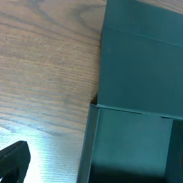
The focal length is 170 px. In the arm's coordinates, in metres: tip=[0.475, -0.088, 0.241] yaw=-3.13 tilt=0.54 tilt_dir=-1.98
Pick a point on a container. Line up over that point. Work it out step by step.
Container: pixel (143, 101)
Spot straight below the gripper: (74, 112)
Gap right in the picture ≈ 0.115 m
Gap up in the picture ≈ 0.022 m
Picture right, in the arm's axes = (cos(yaw), sin(yaw)) = (cos(-3.13), sin(-3.13)) = (-1.000, -0.012)
Picture up, in the arm's axes = (-sin(yaw), cos(yaw)) = (0.012, -1.000)
Move = gap right × picture right + gap up × picture up = 0.115 × (-1.000, -0.012) + 0.022 × (0.012, -1.000) = (-0.115, -0.023) m
Target = tip + move = (0.475, -0.088) + (-0.115, -0.023) = (0.360, -0.111) m
Distance to move = √((-0.115)² + (-0.023)²) = 0.117 m
Lined up before the move (within 0.02 m)? 0.117 ≥ 0.02, so no
